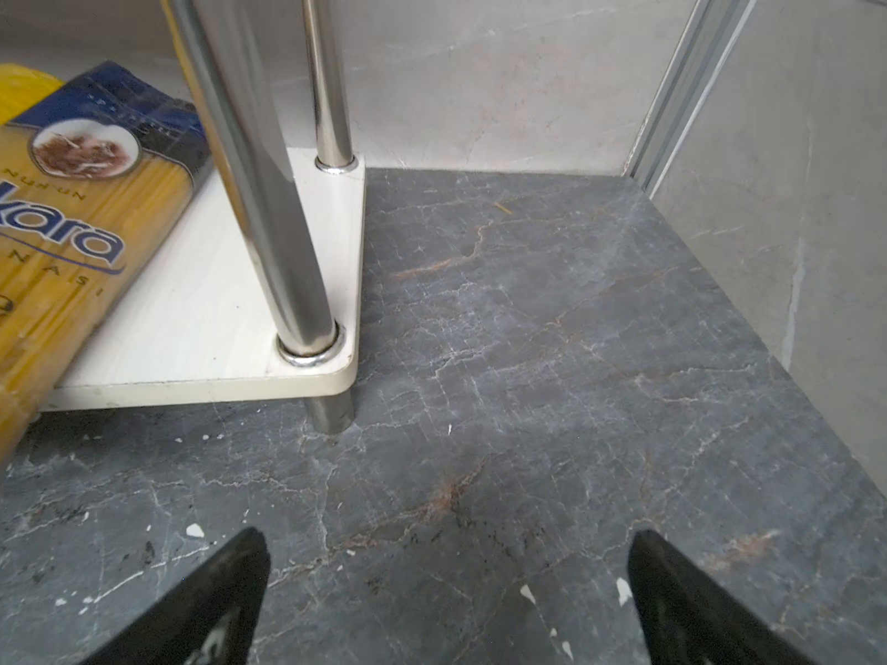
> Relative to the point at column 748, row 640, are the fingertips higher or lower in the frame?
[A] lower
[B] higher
B
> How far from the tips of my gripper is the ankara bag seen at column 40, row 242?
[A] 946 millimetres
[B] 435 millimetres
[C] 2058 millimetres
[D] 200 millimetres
D
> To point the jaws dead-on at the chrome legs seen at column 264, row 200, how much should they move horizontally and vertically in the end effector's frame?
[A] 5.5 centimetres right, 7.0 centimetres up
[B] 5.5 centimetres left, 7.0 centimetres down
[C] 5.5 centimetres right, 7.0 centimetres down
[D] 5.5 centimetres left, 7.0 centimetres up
D
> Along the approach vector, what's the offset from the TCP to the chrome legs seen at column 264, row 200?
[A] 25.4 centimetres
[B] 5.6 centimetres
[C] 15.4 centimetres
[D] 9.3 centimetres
B
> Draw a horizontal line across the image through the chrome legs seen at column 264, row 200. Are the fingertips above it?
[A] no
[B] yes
A
